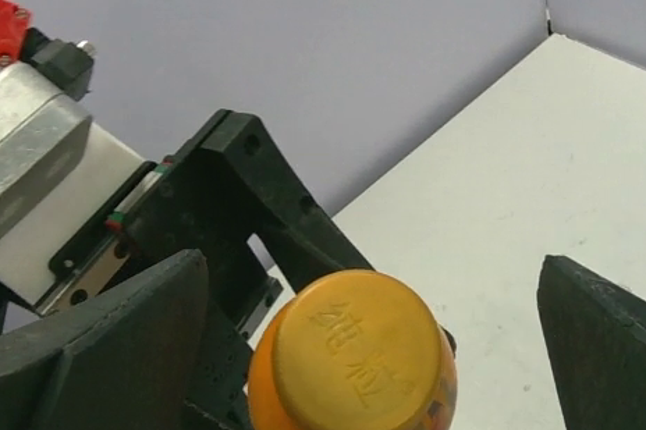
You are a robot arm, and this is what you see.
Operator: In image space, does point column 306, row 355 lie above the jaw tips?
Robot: no
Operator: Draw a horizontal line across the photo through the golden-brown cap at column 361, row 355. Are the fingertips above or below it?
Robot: above
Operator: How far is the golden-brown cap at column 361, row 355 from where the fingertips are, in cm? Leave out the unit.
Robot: 2.4
